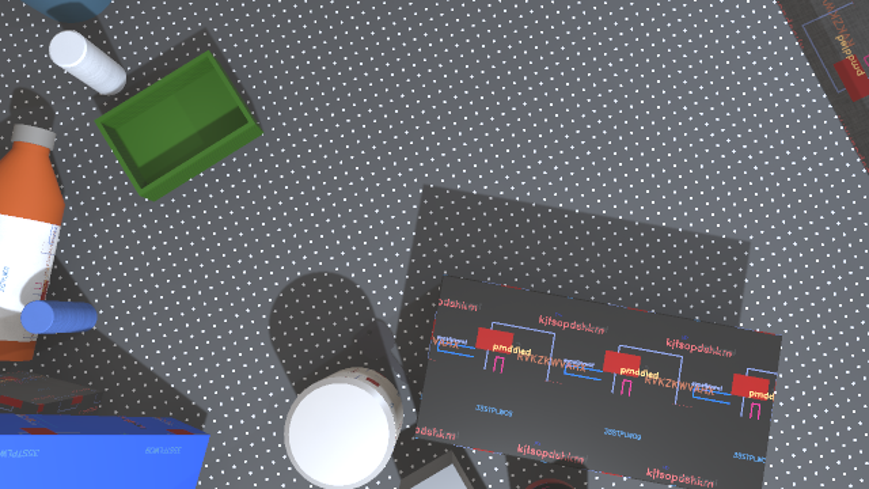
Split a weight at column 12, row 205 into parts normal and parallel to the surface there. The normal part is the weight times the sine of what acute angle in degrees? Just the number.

67

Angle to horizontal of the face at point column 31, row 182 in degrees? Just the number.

49

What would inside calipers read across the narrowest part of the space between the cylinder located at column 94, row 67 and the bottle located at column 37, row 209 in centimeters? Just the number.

4.6

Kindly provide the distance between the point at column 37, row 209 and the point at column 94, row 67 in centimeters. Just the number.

11.7

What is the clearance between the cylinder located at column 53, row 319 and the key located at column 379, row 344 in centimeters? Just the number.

21.2

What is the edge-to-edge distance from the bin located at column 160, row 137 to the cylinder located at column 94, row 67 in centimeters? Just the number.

2.4

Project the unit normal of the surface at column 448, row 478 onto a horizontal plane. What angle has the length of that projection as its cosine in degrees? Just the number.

90

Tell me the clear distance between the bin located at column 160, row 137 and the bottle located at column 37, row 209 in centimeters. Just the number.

3.2

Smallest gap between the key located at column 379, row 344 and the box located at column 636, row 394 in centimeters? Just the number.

1.2

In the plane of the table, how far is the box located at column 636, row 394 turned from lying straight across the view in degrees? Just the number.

10

